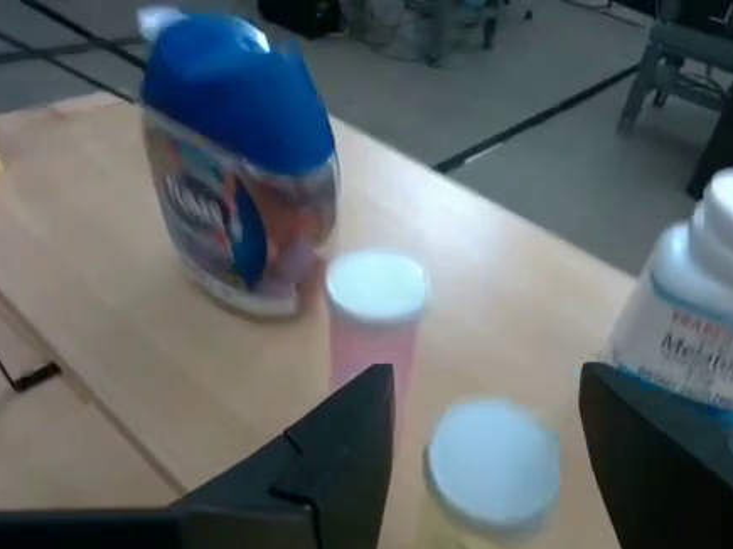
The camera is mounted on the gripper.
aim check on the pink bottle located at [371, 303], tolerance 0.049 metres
Yes.
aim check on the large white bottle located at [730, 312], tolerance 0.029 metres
No.
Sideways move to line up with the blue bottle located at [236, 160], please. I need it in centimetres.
7.2 left
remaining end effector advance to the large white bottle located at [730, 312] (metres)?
0.049
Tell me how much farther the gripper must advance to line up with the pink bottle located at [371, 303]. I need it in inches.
1.1
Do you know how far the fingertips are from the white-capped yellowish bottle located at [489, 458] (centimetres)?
1.3
